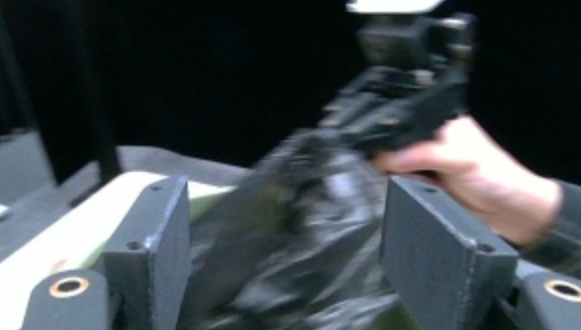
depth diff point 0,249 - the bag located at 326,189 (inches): 50.1
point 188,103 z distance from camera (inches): 64.3
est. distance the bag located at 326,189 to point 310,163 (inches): 0.8
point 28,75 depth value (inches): 55.1
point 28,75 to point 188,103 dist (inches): 21.8
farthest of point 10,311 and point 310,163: point 10,311
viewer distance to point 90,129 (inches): 64.9
